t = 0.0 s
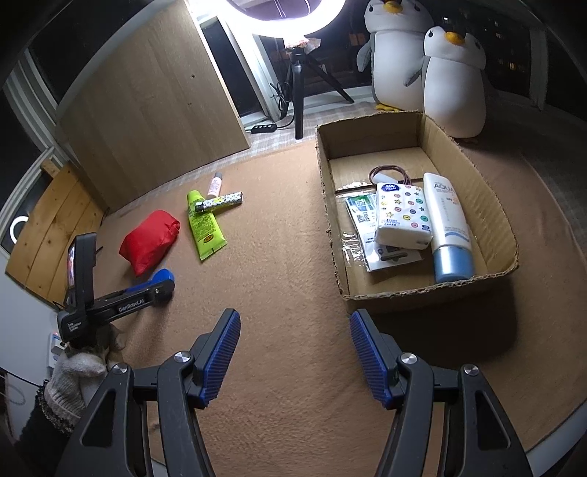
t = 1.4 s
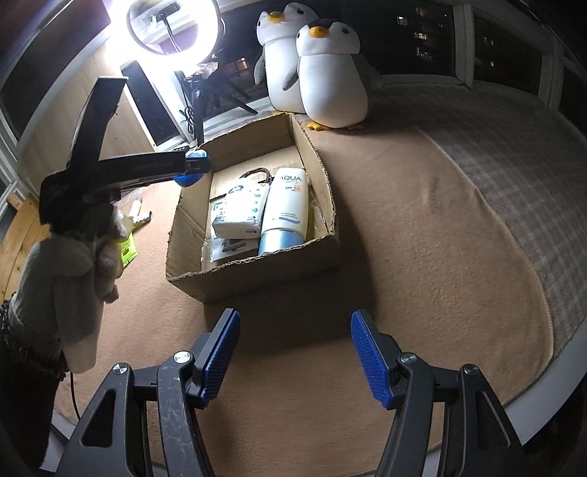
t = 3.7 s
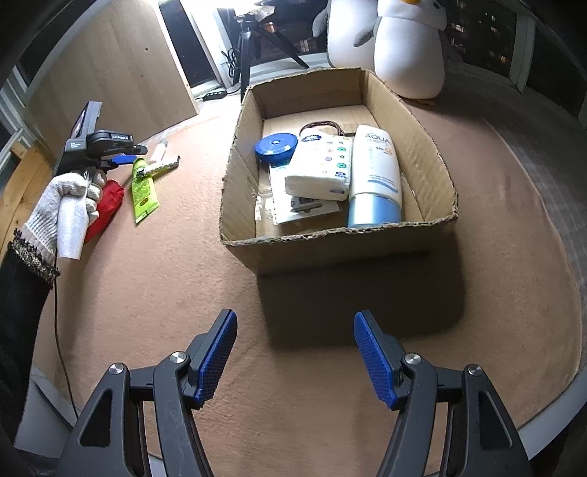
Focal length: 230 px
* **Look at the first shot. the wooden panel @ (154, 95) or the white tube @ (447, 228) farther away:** The wooden panel.
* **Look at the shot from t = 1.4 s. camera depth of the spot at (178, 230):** 23 centimetres.
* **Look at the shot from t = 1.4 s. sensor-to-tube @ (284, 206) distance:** 23 centimetres.
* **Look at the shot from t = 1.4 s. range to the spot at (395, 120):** 35 centimetres.
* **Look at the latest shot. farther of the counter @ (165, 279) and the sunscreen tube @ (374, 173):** The counter.
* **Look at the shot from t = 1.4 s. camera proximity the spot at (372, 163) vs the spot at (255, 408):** The spot at (255, 408).
